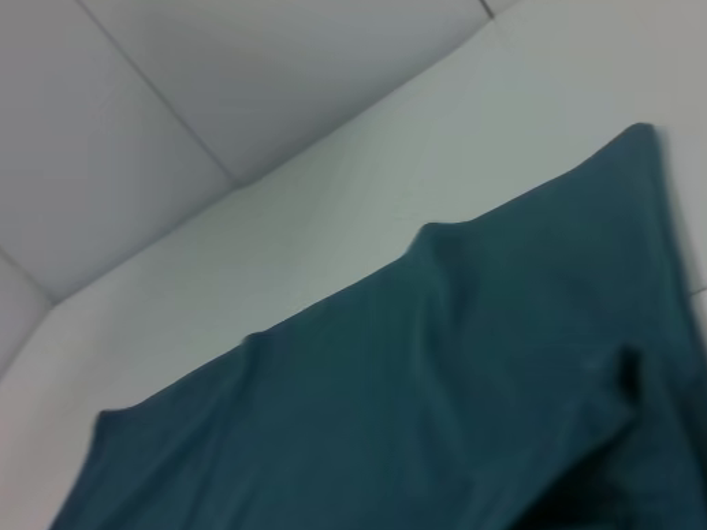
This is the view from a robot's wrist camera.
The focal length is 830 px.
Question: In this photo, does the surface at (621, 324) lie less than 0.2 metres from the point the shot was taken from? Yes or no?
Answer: No

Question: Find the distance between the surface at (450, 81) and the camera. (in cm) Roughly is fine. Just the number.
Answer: 87

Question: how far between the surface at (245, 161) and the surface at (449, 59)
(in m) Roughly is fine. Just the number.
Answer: 0.30

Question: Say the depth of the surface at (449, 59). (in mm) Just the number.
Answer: 934

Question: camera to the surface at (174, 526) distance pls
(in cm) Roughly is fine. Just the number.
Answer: 53

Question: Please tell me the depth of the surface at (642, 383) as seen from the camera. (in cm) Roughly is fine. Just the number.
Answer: 35

